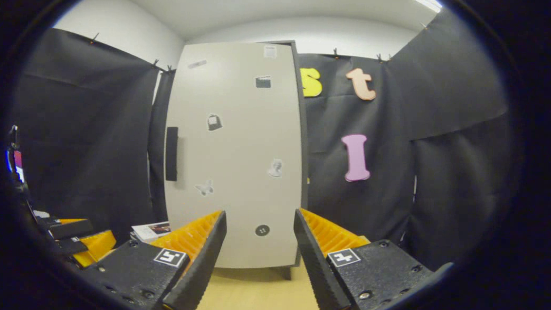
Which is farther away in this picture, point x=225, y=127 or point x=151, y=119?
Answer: point x=151, y=119
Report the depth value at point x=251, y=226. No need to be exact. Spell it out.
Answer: four hundred seventeen millimetres
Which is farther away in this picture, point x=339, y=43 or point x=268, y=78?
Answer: point x=339, y=43
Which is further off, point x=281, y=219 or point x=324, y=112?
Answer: point x=324, y=112
